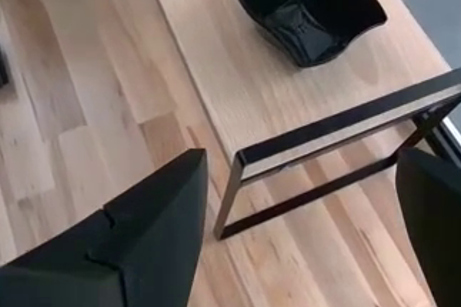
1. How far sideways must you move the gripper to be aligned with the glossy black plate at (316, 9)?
2.8 cm to the right
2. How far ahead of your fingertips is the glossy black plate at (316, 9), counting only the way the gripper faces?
26.3 cm
